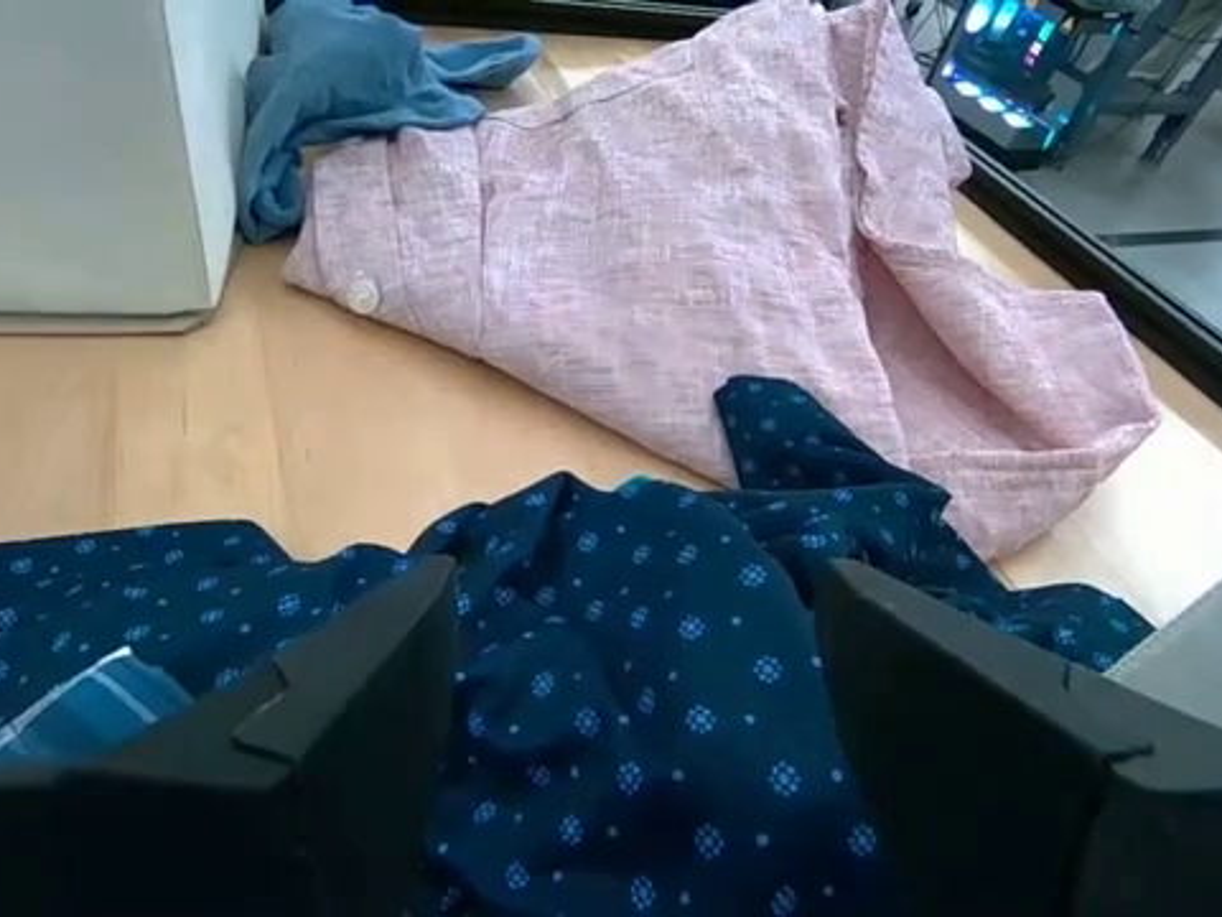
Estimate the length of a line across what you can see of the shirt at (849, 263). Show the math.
Real size ≈ 29.6 cm
Edge pixels: (519, 109), (1153, 406)
Size in the image = √((1153 − 519)² + (406 − 109)²) = 700 px
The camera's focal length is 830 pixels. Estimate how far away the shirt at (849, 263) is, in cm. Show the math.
Distance = focal length × real size / size in the image = 830 × 29.6 / 700 = 35.1 cm
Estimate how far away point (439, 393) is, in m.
0.30
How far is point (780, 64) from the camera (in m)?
0.37
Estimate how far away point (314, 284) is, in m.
0.33
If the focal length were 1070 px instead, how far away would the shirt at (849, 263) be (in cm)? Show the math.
Distance = focal length × real size / size in the image = 1070 × 29.6 / 700 = 45.2 cm
